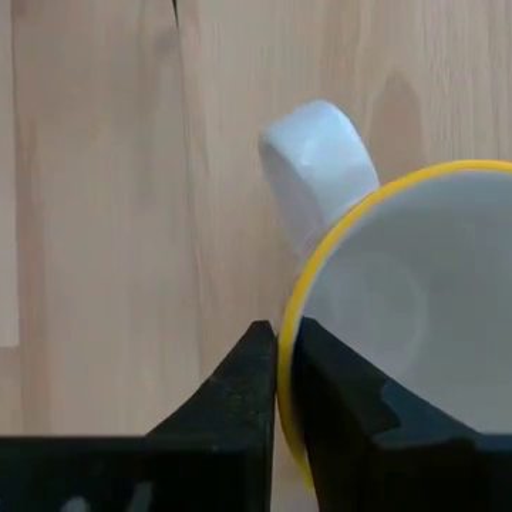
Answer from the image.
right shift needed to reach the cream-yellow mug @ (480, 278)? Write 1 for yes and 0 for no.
1

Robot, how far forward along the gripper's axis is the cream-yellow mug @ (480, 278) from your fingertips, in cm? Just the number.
0.5

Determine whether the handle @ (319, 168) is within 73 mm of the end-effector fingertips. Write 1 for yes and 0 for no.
1

